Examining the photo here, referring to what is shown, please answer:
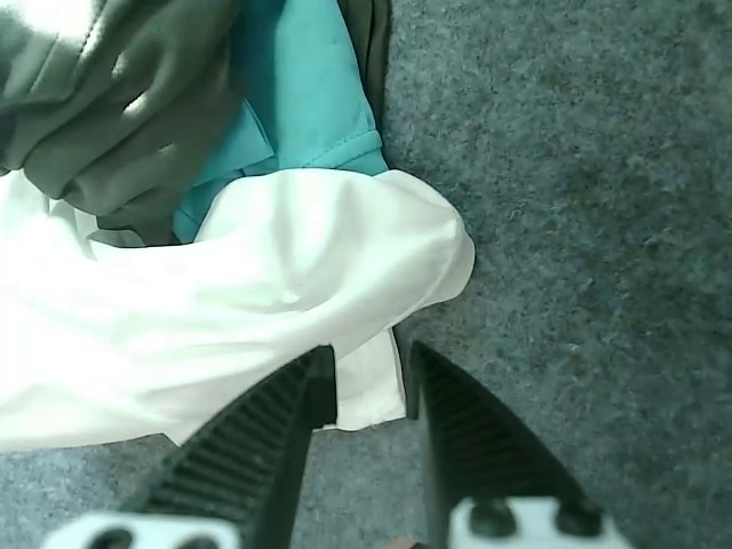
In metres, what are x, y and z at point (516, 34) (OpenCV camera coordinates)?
(0.070, -0.110, 0.237)

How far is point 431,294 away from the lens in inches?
8.66

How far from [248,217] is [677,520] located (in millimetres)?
251

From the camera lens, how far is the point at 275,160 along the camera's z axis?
8.63 inches

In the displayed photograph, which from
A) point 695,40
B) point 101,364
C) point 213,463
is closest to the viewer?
point 213,463

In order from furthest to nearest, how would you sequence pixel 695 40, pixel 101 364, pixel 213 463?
pixel 695 40 → pixel 101 364 → pixel 213 463

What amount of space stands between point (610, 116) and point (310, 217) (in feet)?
0.49

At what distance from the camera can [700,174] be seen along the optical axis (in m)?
0.24

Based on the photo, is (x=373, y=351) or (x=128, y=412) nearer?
(x=128, y=412)

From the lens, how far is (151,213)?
0.20 metres

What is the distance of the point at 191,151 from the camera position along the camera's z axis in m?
0.19

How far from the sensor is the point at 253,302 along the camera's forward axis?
18.2cm

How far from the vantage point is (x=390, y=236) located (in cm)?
20.6

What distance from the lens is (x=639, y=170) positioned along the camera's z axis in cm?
24.0

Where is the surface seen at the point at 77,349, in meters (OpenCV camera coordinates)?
(-0.102, 0.026, 0.184)

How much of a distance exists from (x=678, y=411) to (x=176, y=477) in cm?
24.7

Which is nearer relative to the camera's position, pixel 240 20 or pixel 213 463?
pixel 213 463

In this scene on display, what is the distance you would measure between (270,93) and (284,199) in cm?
5.2

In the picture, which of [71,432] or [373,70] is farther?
[373,70]

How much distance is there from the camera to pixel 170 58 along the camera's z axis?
0.540 ft

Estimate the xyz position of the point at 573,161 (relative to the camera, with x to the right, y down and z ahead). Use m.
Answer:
(0.098, -0.053, 0.241)

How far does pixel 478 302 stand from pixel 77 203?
0.18 meters

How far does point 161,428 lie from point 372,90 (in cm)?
17.1
